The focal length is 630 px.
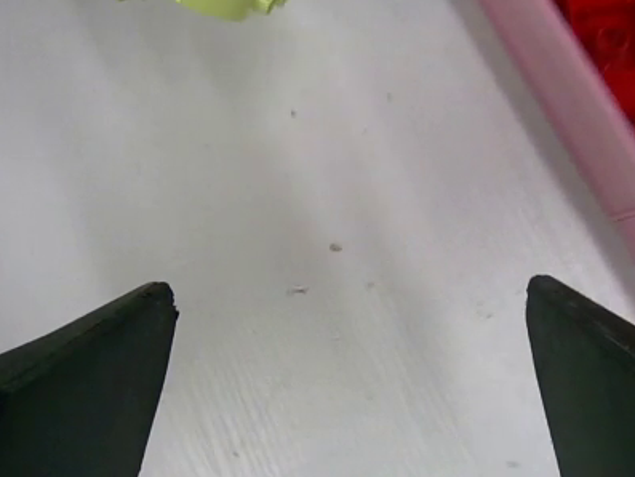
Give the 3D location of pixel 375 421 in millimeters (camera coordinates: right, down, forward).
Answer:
(28, 86, 300)

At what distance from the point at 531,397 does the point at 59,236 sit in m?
0.248

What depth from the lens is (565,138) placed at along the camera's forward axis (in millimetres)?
285

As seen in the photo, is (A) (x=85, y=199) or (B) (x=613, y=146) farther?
(A) (x=85, y=199)

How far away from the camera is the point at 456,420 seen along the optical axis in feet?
0.961

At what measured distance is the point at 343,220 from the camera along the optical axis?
309 millimetres

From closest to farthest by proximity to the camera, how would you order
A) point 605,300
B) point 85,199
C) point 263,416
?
point 605,300 < point 263,416 < point 85,199

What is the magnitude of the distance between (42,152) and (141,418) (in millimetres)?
250

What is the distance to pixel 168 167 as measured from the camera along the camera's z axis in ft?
1.076

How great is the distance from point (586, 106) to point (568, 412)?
0.156 metres

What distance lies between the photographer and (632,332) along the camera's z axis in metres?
0.102

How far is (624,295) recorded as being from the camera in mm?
281

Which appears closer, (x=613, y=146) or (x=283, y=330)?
(x=613, y=146)

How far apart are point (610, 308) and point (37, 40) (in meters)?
0.323

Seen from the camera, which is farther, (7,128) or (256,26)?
(7,128)

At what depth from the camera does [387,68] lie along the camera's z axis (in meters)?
0.309

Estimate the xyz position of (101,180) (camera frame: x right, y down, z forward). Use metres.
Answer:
(-0.111, -0.030, 0.335)

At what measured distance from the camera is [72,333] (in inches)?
4.47

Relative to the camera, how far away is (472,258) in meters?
0.296

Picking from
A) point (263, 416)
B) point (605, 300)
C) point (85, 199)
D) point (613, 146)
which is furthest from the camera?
point (85, 199)

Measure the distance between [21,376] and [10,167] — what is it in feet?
0.931

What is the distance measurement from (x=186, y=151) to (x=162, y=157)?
0.043 ft

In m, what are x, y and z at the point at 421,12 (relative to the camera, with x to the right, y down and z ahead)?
(0.052, -0.113, 0.307)
